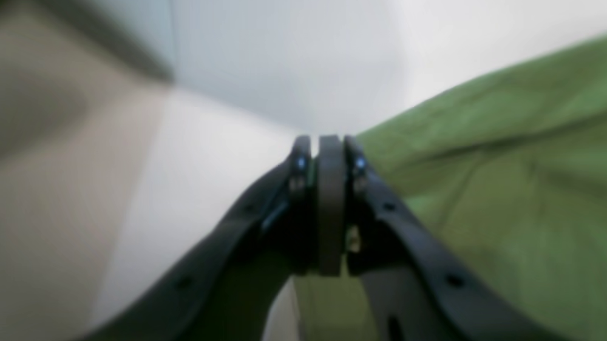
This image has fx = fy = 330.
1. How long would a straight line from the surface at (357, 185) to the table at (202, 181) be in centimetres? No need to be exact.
around 18 cm
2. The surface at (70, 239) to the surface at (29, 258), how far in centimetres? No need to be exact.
around 4 cm
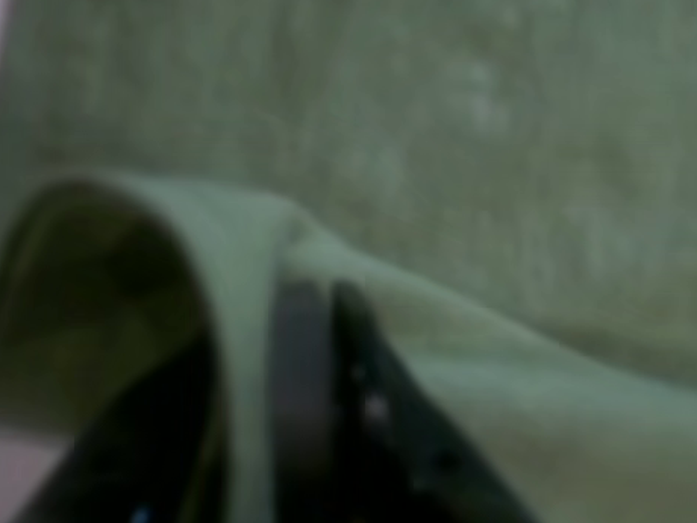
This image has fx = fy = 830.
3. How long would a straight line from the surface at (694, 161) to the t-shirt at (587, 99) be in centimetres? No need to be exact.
around 3 cm
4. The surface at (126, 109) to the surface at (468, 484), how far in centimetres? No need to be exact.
around 10 cm
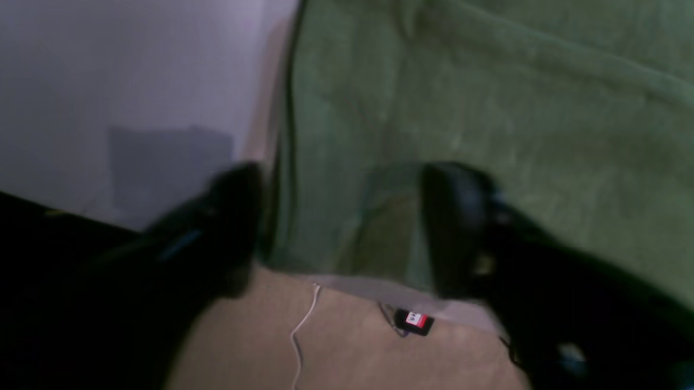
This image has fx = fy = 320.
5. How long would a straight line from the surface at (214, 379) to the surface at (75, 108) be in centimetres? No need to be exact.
around 120 cm
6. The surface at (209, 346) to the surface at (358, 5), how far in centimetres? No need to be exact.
around 118 cm
